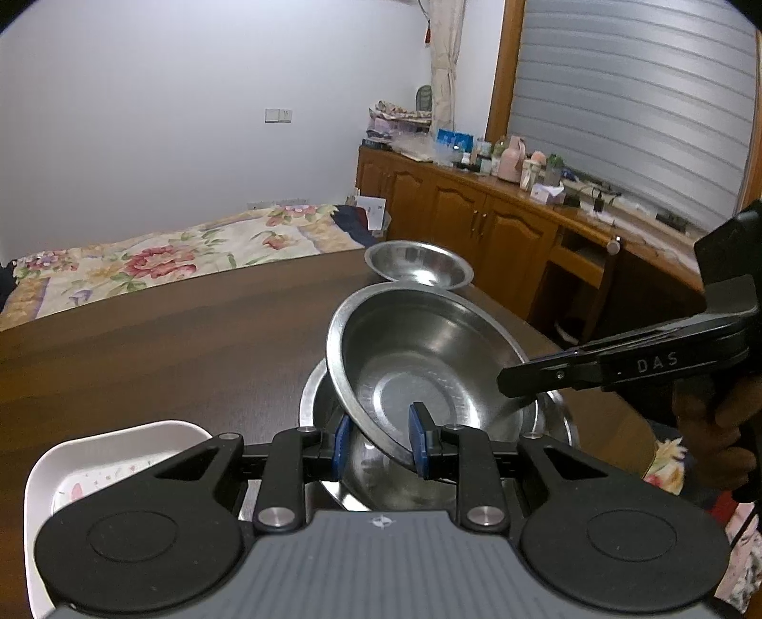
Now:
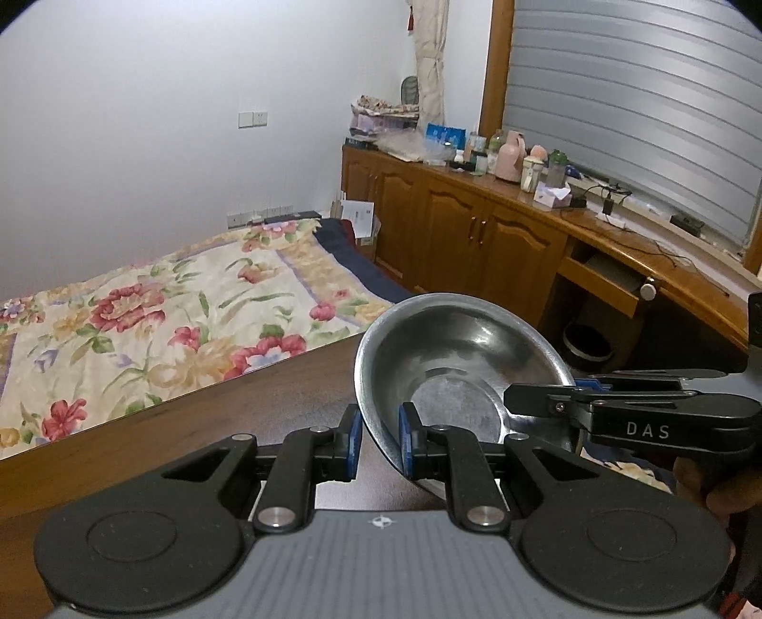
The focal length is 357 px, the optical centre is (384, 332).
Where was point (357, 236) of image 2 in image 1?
[369, 227]
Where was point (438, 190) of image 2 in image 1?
[445, 187]
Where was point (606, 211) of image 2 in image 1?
[597, 209]
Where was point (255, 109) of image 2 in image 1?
[281, 107]
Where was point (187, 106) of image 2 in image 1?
[219, 98]
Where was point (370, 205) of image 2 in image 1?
[382, 201]
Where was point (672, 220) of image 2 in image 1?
[657, 218]
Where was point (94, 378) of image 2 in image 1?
hidden
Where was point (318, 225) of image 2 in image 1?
[335, 209]
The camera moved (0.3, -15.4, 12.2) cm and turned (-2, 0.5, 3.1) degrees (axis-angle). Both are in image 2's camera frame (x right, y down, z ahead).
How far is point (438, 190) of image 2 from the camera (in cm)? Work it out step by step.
Match in image 1: (445, 187)
Lens distortion: too large to triangulate
Depth by eye ≈ 150.4 cm
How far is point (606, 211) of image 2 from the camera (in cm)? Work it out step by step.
Match in image 1: (597, 209)
Lens distortion: too large to triangulate
Depth by eye ≈ 119.4 cm
